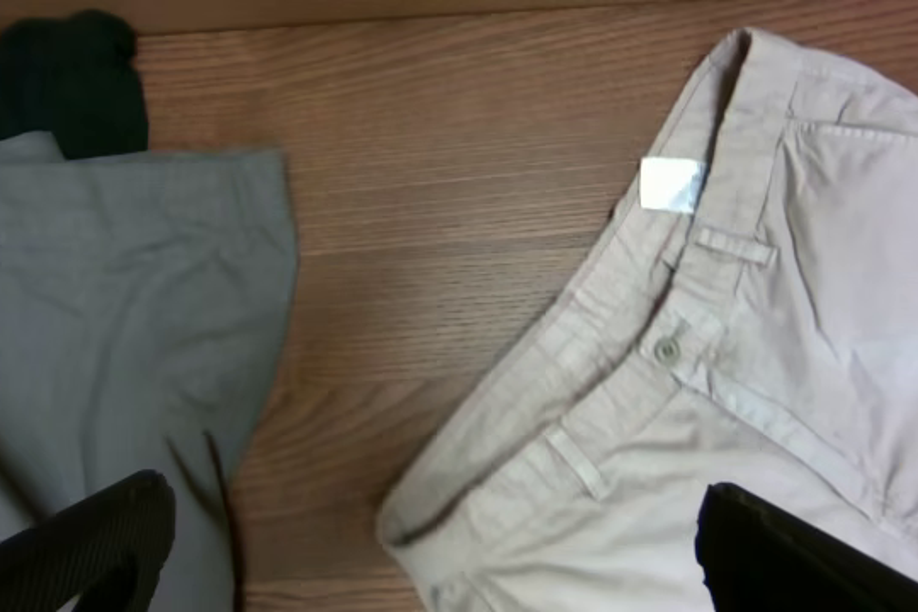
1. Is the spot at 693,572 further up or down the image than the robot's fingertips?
down
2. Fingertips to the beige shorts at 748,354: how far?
approx 32.8 cm
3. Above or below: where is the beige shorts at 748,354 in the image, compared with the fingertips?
above
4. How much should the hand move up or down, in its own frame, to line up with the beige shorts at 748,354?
down 11.1 cm
